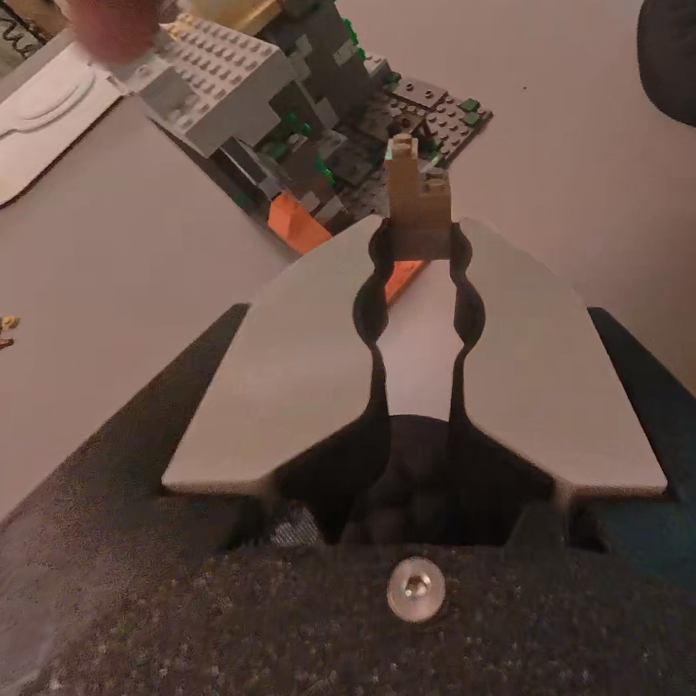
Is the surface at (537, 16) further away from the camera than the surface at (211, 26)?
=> yes
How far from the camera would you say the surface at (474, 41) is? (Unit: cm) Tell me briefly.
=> About 26.6 centimetres.
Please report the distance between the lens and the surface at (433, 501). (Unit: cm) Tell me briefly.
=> 16.4 centimetres from the camera.
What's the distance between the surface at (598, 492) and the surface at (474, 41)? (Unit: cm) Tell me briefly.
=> About 29.9 centimetres, straight-line.
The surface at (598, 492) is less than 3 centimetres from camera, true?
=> no
